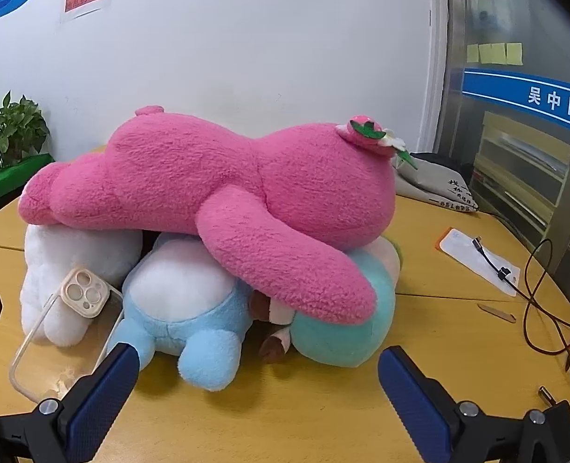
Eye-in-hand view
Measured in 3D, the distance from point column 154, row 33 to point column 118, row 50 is 7 inches.
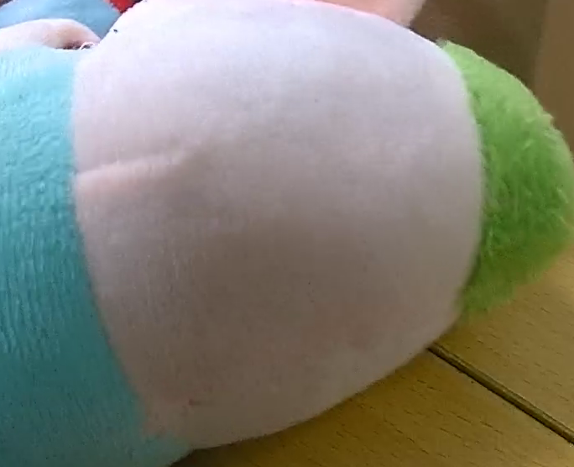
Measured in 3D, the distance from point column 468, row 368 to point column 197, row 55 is 4 inches.
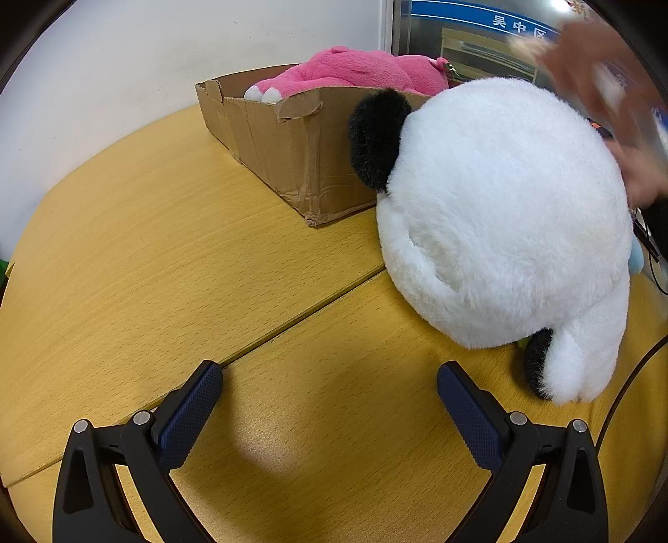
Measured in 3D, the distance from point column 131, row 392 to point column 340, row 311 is 5 inches.
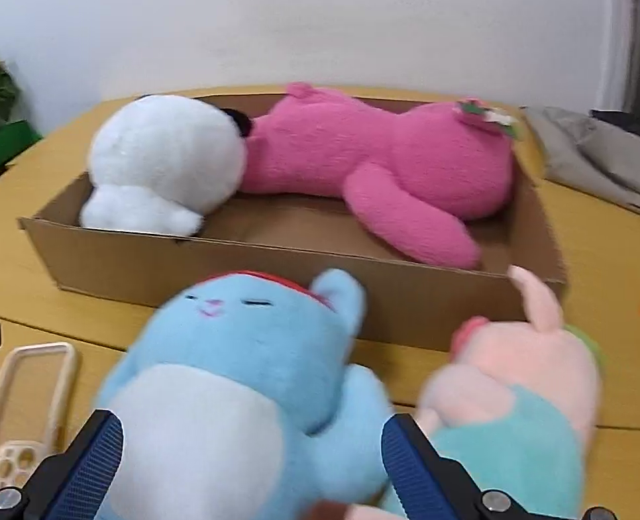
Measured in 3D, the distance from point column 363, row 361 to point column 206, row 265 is 5 inches.
